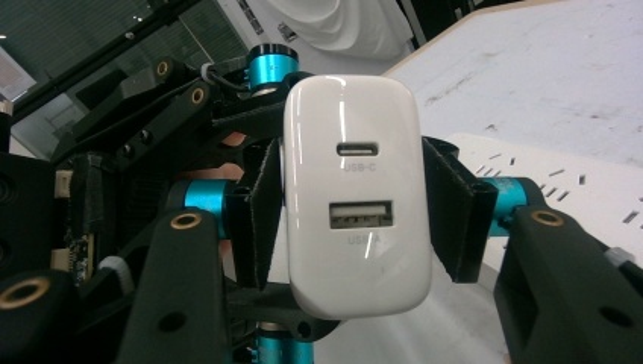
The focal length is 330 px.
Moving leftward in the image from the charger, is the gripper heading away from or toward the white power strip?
away from
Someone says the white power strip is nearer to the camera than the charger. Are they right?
no
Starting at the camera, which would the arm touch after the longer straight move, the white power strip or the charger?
the white power strip
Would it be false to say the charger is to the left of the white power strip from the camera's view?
no
